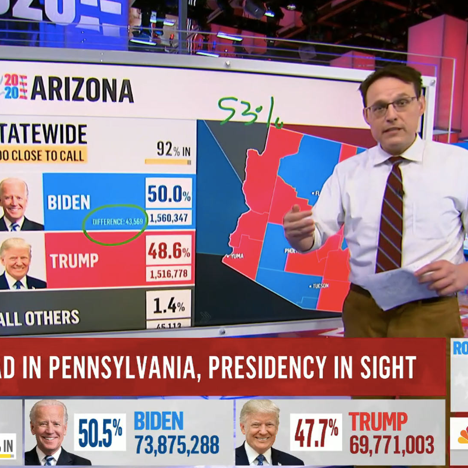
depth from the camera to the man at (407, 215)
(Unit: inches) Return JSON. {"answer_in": 52.3}
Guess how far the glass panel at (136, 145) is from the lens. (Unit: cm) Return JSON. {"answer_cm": 148.3}
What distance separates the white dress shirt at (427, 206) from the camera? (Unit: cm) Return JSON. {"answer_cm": 131.6}
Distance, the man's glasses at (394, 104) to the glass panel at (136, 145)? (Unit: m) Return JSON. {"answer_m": 0.751}
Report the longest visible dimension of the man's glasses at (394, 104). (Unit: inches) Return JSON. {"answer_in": 5.5}
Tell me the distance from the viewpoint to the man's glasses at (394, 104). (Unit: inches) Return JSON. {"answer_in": 50.8}
